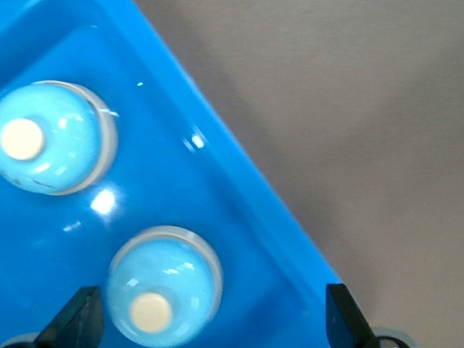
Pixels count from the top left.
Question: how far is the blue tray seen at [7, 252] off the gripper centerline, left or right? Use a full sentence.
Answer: The sideways correction needed to align the end effector with the blue tray seen at [7, 252] is 13.0 centimeters to the left.

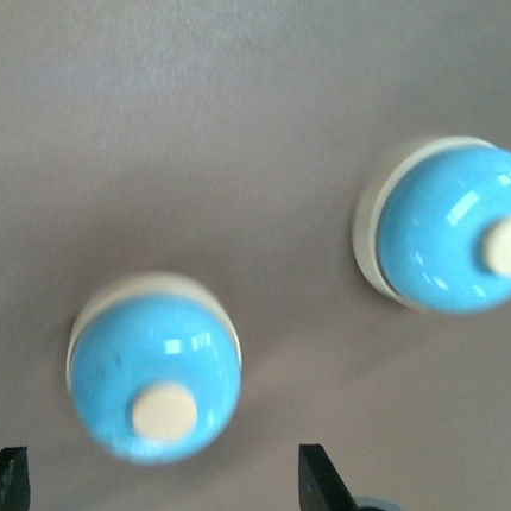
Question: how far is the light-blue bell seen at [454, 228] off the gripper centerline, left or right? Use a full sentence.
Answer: The sideways correction needed to align the end effector with the light-blue bell seen at [454, 228] is 9.1 centimeters to the right.

